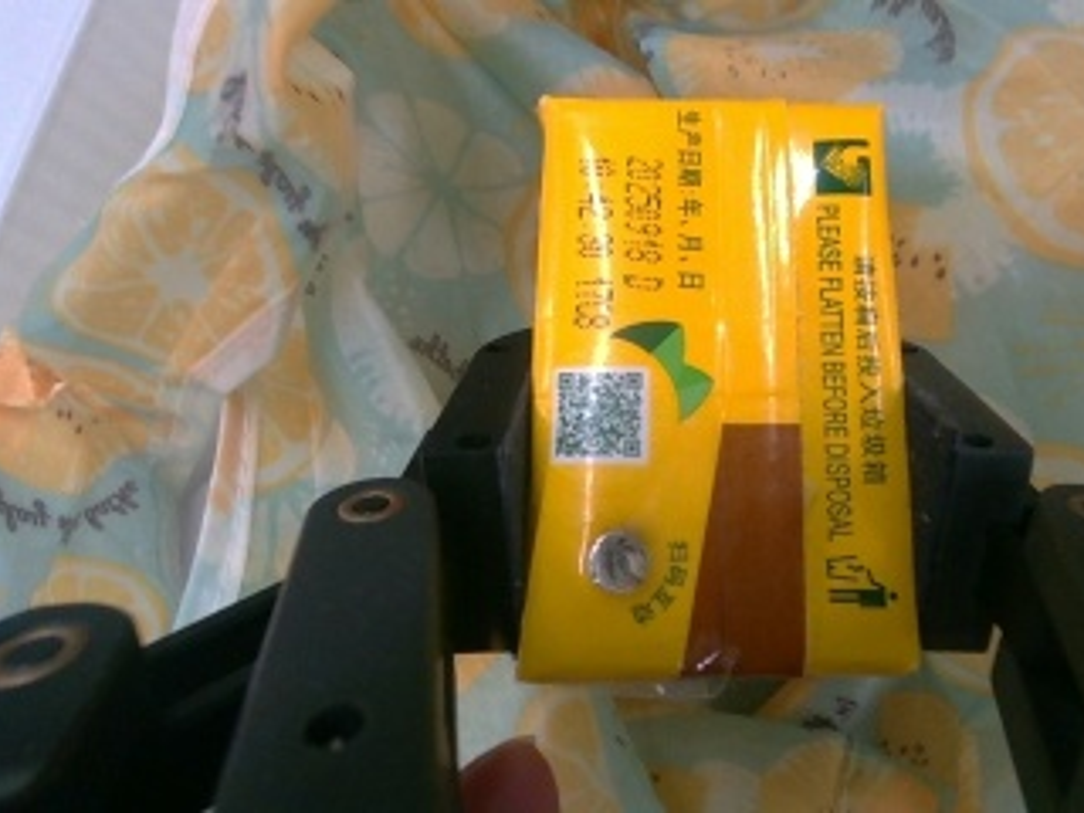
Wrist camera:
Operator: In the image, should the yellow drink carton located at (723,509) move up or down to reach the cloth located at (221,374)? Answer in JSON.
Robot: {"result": "up"}
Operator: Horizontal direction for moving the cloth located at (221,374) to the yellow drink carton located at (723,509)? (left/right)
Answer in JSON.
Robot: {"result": "right"}
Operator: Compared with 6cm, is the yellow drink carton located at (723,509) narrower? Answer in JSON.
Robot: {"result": true}
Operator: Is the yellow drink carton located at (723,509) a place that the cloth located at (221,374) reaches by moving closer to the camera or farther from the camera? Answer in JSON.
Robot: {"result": "closer"}
